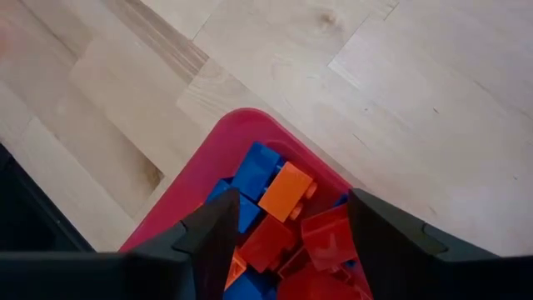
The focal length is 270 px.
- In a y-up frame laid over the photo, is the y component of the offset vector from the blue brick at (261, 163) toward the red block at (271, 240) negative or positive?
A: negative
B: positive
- A
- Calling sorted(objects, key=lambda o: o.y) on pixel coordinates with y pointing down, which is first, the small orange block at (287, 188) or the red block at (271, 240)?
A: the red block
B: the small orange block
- B
